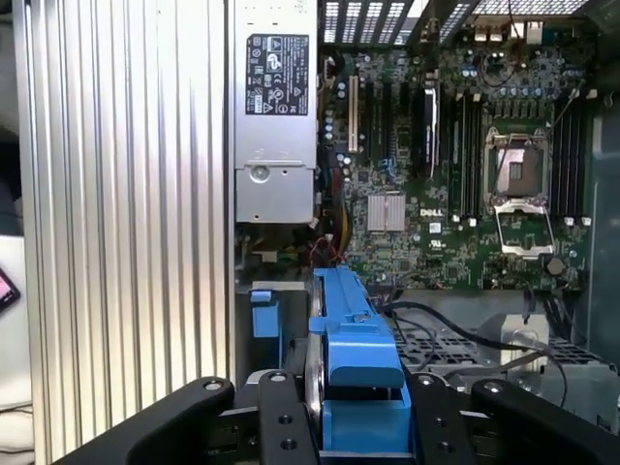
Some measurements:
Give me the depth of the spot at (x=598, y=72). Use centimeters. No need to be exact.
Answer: around 44 cm
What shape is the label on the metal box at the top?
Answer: Rectangular
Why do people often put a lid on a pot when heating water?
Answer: A lid traps heat and steam, so the water boils faster.
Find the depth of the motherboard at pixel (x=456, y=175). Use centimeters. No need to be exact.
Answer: around 45 cm
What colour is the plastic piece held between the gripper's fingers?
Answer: Bright blue
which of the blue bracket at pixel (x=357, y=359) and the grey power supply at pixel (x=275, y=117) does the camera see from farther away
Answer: the grey power supply
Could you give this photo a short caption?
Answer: Robot gripper working inside an open desktop computer
